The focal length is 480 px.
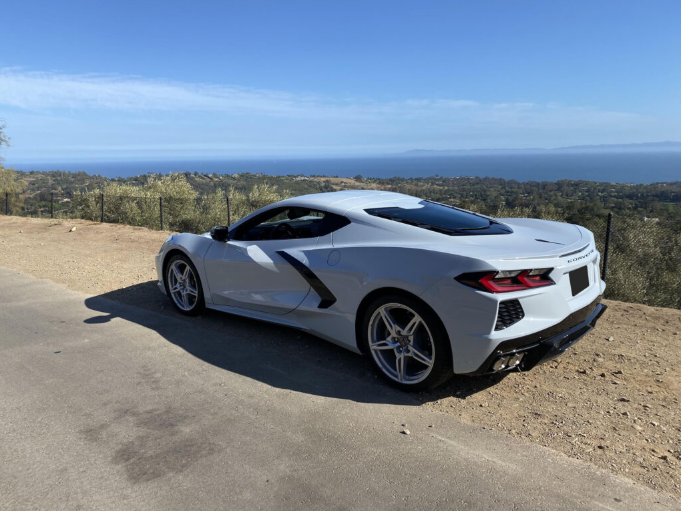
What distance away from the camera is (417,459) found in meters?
2.83

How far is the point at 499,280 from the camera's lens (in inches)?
125

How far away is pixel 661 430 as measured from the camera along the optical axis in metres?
3.16

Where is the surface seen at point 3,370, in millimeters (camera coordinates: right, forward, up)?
(-2910, 4156, -990)

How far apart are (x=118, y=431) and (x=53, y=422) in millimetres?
505

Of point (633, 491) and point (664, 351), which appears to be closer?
point (633, 491)

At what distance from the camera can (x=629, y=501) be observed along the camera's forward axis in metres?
2.44

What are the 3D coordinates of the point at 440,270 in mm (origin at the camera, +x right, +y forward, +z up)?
(688, 3322, -101)

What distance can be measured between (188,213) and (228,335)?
1837 centimetres

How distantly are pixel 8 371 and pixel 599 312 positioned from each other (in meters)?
5.00

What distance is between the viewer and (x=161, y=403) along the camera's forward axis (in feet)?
11.6

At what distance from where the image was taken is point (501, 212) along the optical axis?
1427 cm

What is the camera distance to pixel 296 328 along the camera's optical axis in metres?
4.42

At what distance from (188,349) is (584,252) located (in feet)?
11.7

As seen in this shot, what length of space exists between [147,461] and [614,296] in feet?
29.7

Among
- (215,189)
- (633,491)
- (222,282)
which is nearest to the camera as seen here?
(633,491)

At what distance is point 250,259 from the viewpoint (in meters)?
4.75

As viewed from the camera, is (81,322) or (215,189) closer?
(81,322)

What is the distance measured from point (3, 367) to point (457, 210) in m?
4.35

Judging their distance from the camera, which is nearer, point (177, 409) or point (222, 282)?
point (177, 409)

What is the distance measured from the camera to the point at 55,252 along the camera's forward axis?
34.9ft

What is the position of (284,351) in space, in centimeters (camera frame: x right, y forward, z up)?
(-53, 456, -90)

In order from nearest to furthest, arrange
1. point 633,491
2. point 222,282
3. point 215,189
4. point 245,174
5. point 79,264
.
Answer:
point 633,491, point 222,282, point 79,264, point 215,189, point 245,174
